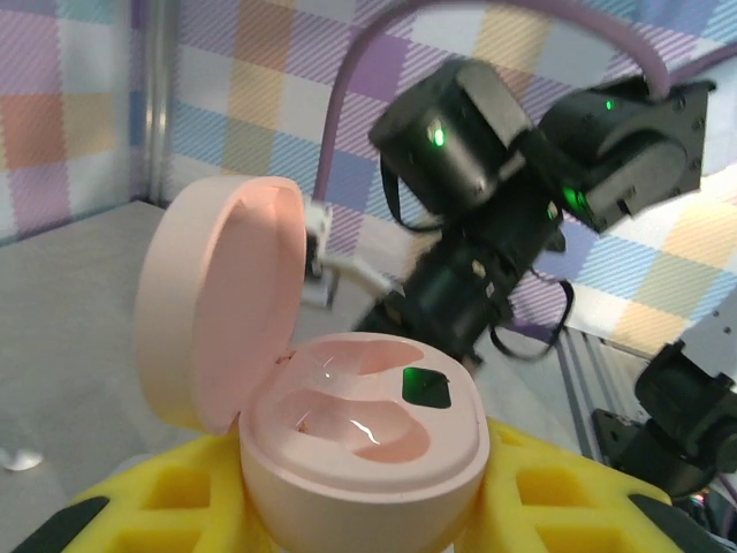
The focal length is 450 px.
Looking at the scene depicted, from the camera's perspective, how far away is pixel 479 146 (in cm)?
23.0

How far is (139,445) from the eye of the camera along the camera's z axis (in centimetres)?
35.2

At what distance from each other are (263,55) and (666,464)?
719 millimetres

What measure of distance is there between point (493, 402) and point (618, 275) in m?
0.330

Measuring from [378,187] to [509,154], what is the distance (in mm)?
496

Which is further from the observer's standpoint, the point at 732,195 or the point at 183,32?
the point at 183,32

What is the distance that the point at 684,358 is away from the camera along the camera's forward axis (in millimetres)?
386

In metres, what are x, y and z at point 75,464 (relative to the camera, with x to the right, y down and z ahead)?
(-0.208, 0.136, 0.325)

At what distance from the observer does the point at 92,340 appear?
440 mm

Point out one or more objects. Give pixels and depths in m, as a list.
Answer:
- pink charging case [359, 429]: 0.072 m

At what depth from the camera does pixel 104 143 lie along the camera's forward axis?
0.681m

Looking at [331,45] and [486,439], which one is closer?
[486,439]

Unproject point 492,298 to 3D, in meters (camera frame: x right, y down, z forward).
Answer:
(0.072, 0.012, 0.250)

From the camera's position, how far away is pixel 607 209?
23.0 centimetres

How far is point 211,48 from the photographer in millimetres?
703

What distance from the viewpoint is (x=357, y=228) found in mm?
759

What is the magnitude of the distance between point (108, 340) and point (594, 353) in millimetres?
647

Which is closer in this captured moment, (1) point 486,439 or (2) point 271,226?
(1) point 486,439
